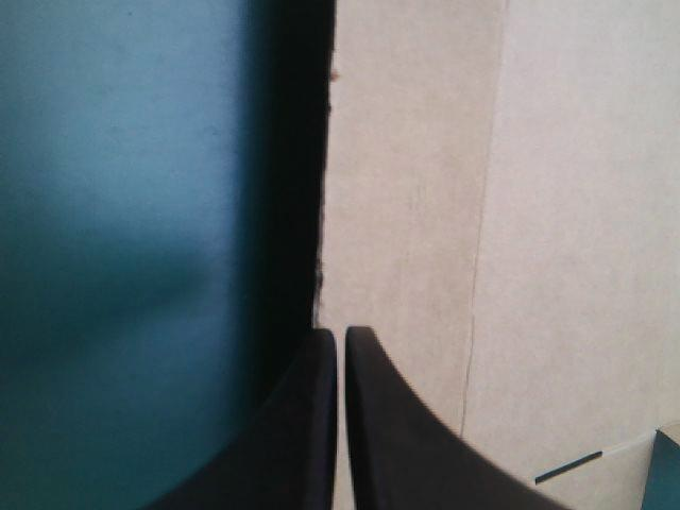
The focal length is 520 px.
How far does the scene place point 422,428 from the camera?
0.077 metres

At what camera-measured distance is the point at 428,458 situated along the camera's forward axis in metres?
0.069

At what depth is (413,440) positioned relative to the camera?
73 millimetres

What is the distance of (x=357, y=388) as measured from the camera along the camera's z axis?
90mm

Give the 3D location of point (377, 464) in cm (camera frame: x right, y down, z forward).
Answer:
(0.5, 3.0, 6.7)

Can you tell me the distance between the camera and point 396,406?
0.272 ft

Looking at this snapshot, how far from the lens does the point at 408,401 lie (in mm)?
85

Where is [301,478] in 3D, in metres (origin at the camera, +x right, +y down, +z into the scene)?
(-0.004, 0.030, 0.064)

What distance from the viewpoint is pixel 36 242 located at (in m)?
0.136

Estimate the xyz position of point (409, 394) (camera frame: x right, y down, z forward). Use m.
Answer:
(0.012, 0.028, 0.088)

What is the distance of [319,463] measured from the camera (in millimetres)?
69

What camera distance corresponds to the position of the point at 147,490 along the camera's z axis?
0.161m

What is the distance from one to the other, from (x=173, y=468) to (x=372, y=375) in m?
0.103

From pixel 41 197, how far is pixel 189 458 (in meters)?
0.091
